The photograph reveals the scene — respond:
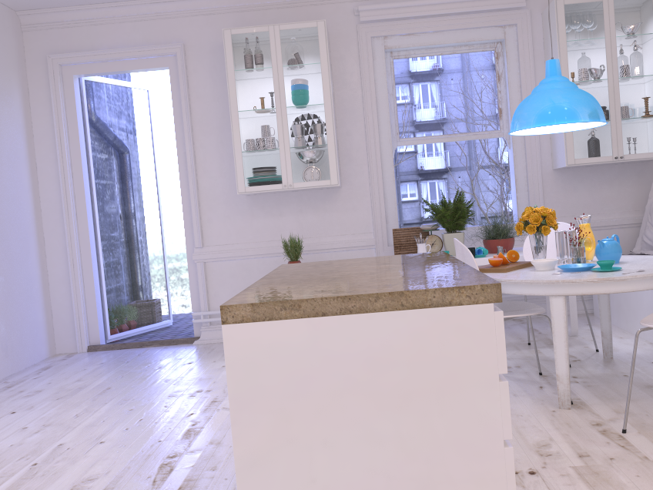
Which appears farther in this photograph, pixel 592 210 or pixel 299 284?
pixel 592 210

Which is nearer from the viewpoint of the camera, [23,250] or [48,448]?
[48,448]

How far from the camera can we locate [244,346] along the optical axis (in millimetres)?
1602

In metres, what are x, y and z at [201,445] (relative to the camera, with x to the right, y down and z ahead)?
(-0.58, 0.94, 3.22)

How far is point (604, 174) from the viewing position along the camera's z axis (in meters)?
5.69

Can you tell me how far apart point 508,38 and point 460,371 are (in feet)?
15.7

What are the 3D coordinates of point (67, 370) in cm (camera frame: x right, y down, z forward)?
(-196, 96, 527)

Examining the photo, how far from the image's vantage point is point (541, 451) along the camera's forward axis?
2.74 metres

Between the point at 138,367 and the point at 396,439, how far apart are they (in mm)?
3933

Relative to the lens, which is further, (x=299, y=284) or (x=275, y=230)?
(x=275, y=230)

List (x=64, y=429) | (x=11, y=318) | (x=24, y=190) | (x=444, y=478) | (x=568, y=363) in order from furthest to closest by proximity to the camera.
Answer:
1. (x=24, y=190)
2. (x=11, y=318)
3. (x=64, y=429)
4. (x=568, y=363)
5. (x=444, y=478)

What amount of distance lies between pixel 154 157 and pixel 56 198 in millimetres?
1206

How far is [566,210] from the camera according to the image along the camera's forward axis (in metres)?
5.72

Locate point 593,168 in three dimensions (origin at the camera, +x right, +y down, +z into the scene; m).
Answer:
(2.26, -0.65, 5.69)

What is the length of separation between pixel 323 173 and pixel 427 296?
12.9 feet

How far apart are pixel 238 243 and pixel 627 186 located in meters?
3.35

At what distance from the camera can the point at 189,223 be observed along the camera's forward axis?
5966 millimetres

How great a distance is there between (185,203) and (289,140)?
116 cm

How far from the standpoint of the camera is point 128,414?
3.89 metres

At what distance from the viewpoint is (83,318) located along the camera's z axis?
6.01 m

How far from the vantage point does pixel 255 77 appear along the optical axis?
5421 millimetres

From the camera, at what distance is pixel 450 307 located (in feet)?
5.15

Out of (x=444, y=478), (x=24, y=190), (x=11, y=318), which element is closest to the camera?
(x=444, y=478)
